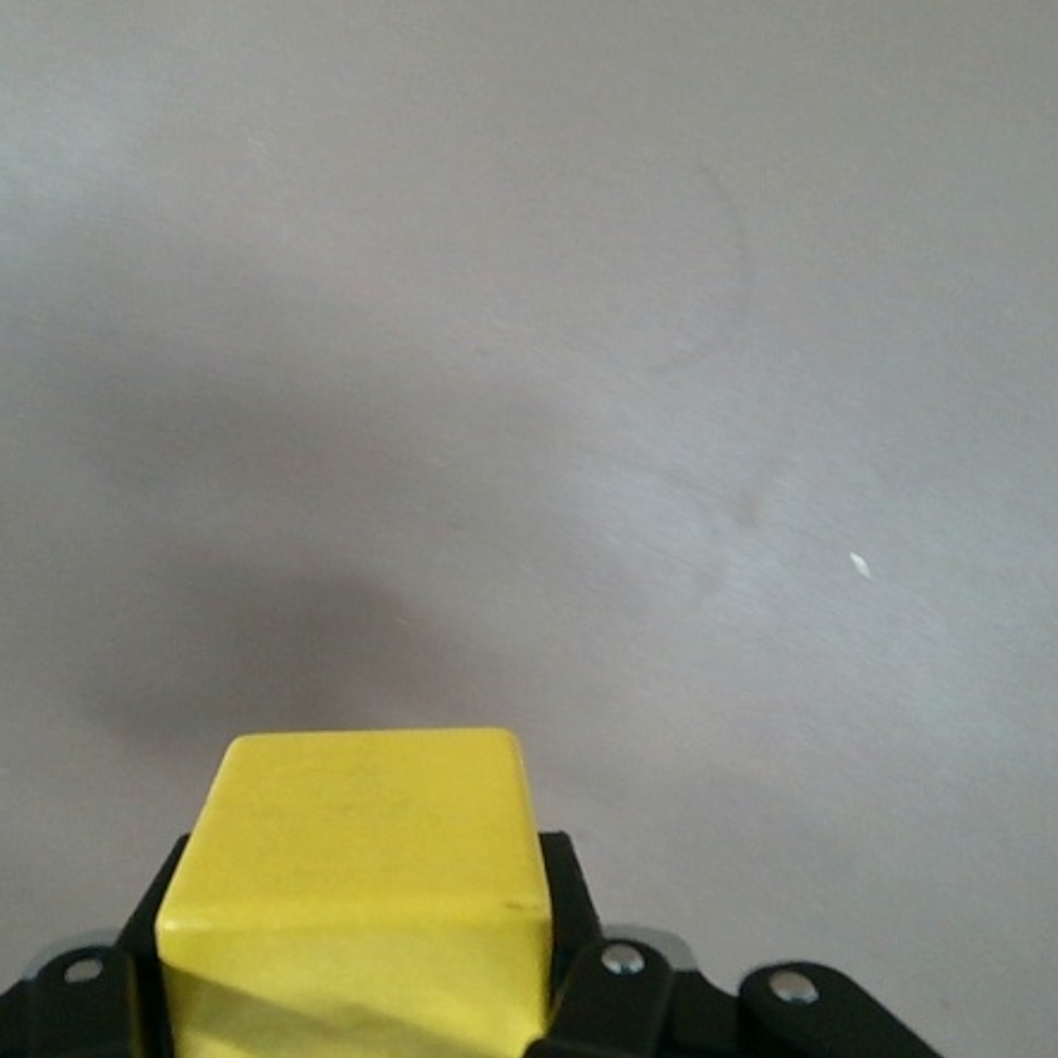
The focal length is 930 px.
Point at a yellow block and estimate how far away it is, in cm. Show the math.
Pixel: (359, 913)
Opposite edges: (158, 919), (550, 919)
Size in pixels = 550 − 158 = 392 px
Physical size ≈ 4.8 cm
Depth = focal length × physical size / size in pixels = 930 × 4.8 / 392 = 11.4 cm
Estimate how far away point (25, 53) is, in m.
0.253
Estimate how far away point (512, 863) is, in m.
0.122
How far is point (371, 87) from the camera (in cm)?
24.9
